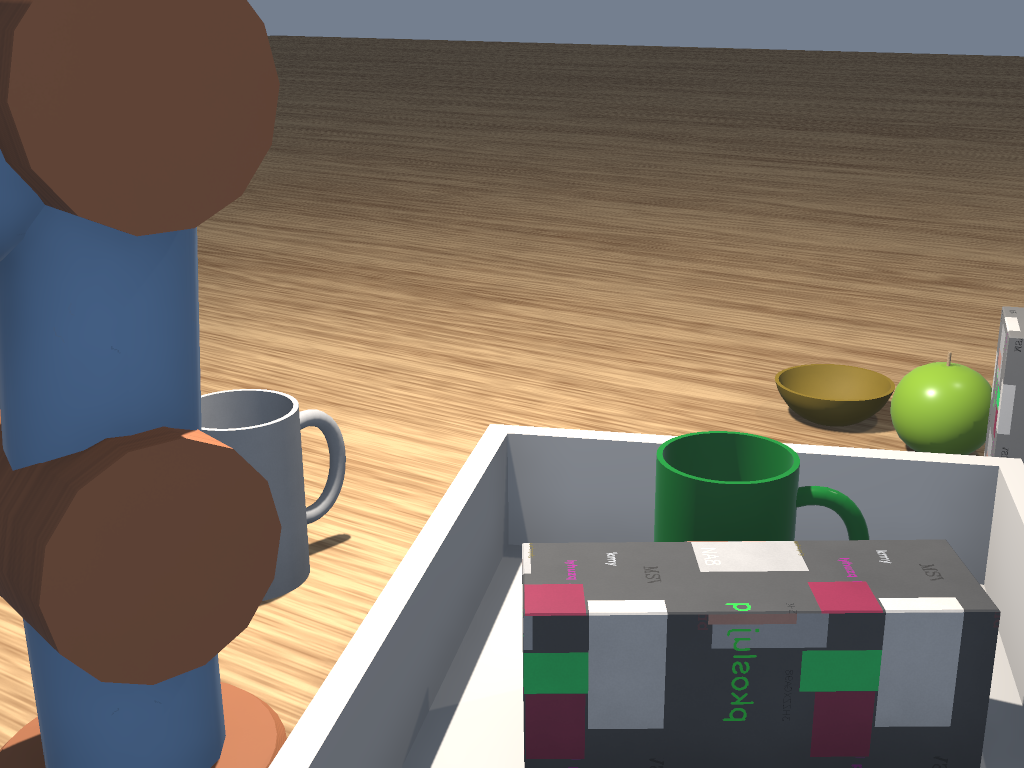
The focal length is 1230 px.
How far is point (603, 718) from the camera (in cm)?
52.5
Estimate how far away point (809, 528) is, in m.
0.704
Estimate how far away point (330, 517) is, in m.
0.793
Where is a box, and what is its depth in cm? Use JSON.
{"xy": [754, 655], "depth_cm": 51.5}
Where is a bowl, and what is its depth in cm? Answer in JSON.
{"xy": [834, 387], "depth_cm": 98.6}
